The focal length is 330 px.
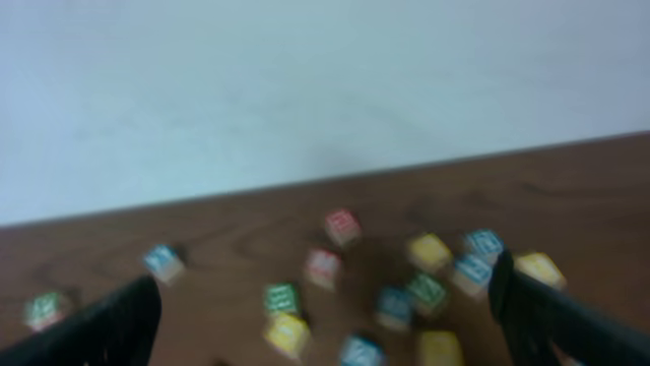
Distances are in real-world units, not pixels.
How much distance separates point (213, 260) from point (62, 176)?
10.17 inches

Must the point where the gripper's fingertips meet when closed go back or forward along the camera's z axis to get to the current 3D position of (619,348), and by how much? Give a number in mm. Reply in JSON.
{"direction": "back", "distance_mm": 37}

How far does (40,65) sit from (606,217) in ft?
2.289

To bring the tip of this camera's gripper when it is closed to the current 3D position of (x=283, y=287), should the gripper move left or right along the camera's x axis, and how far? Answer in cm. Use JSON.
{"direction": "left", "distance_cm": 4.2}

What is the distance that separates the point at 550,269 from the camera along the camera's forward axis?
347 millimetres

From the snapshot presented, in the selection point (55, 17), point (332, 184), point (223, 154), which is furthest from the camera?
point (332, 184)

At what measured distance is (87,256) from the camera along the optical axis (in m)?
0.472

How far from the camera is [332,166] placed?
1.664 feet

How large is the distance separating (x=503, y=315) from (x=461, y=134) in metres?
0.437

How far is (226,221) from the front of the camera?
486mm

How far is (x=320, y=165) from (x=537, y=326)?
43.3 centimetres

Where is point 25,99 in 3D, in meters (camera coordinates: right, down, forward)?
(-0.349, -0.097, 0.386)

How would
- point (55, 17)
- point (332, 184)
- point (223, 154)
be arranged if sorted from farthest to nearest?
1. point (332, 184)
2. point (223, 154)
3. point (55, 17)

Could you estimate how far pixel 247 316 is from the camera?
38.3cm

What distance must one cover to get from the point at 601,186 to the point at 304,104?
1.383ft

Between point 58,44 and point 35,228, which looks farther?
point 35,228

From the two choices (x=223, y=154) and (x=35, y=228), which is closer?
(x=223, y=154)

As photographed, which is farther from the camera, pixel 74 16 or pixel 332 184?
pixel 332 184

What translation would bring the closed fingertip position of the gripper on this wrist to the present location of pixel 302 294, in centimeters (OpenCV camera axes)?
(-2.3, 10.0, 29.9)

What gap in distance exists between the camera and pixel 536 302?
0.077 meters

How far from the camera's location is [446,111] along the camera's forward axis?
0.452 meters

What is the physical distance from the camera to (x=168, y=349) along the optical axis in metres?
0.368

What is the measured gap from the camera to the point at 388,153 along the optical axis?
49.8 cm

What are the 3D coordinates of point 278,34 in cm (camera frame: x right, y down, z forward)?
(-4.7, -16.1, 35.9)

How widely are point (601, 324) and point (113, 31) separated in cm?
43.2

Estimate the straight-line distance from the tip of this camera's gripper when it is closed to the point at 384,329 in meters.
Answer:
0.296

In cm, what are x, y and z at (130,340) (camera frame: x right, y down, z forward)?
(-4.7, 3.9, 8.0)
